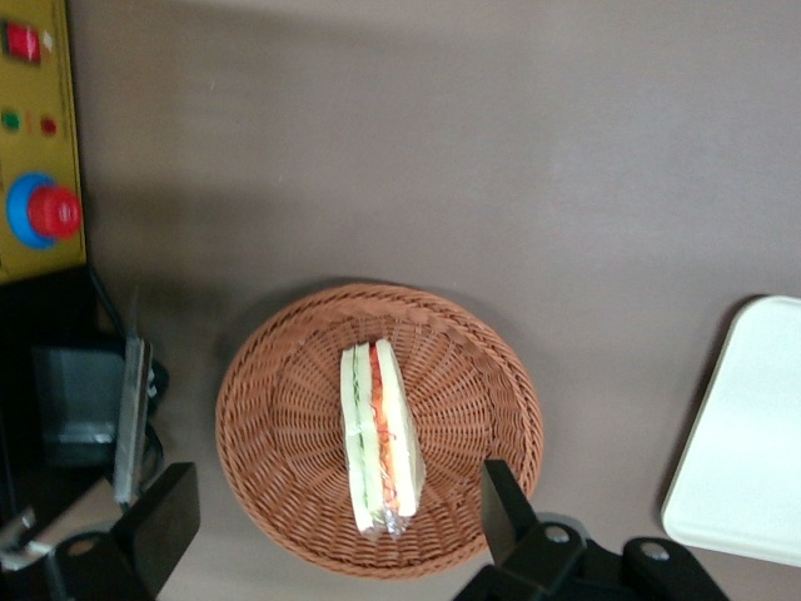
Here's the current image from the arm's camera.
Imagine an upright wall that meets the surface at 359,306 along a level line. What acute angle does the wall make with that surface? Around 32°.
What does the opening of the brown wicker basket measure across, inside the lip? Around 27.2cm.
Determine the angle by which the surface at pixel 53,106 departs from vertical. Around 2°.
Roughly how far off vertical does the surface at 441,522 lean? Around 41°.
